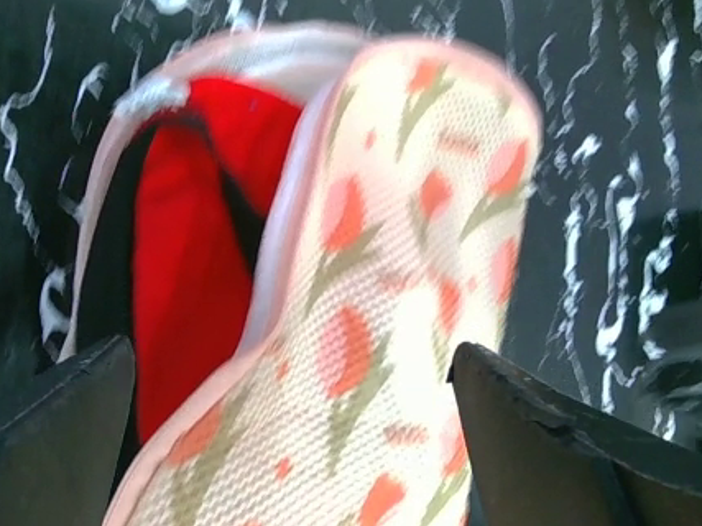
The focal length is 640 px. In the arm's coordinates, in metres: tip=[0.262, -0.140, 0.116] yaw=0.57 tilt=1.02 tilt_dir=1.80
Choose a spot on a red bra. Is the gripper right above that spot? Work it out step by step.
Red bra: at (186, 249)
Where the gripper would land: (209, 340)
Gap right in the image ≈ -0.008 m
Gap up in the image ≈ 0.028 m
Image right, in the arm's axes = (cos(yaw), sin(yaw)) = (cos(0.57), sin(0.57)) = (0.842, 0.540)
Image up, in the arm's axes = (-sin(yaw), cos(yaw)) = (-0.540, 0.842)
Move = gap right × image right + gap up × image up = -0.008 × (0.842, 0.540) + 0.028 × (-0.540, 0.842) = (-0.022, 0.019) m
Goal = tip + move = (0.262, -0.140) + (-0.022, 0.019) = (0.240, -0.121) m
Distance to move = √((-0.022)² + 0.019²) = 0.029 m
Lined up (within 0.02 m)? 0.029 ≥ 0.02, so no
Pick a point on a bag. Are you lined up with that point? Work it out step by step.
Bag: at (383, 362)
Where the gripper would land: (209, 340)
Gap right in the image ≈ 0.060 m
Gap up in the image ≈ -0.009 m
Image right, in the arm's axes = (cos(yaw), sin(yaw)) = (cos(0.57), sin(0.57)) = (0.842, 0.540)
Image up, in the arm's axes = (-sin(yaw), cos(yaw)) = (-0.540, 0.842)
Move = gap right × image right + gap up × image up = 0.060 × (0.842, 0.540) + (-0.009) × (-0.540, 0.842) = (0.055, 0.025) m
Goal = tip + move = (0.262, -0.140) + (0.055, 0.025) = (0.317, -0.115) m
Distance to move = √(0.055² + 0.025²) = 0.060 m
Lined up (within 0.02 m)? 0.060 ≥ 0.02, so no
